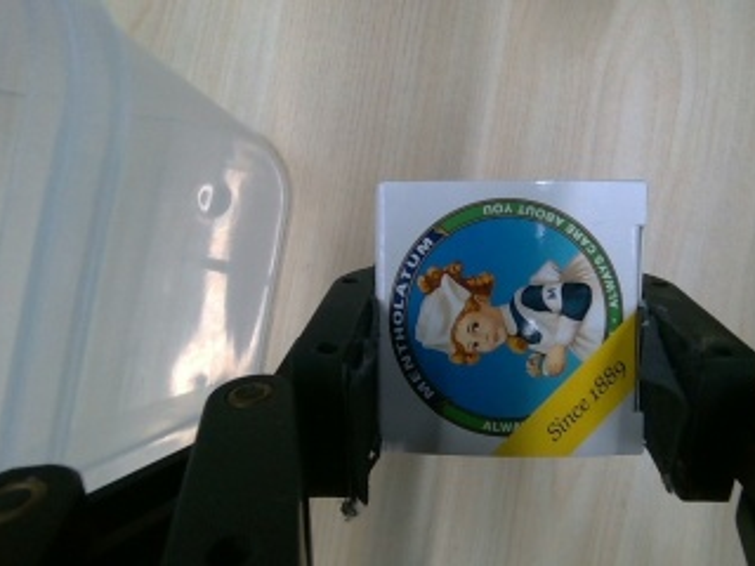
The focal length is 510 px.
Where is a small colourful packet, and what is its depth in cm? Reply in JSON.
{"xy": [508, 274], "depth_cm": 8.8}
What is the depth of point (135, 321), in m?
0.185
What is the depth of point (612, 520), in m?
0.172
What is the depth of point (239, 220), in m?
0.183
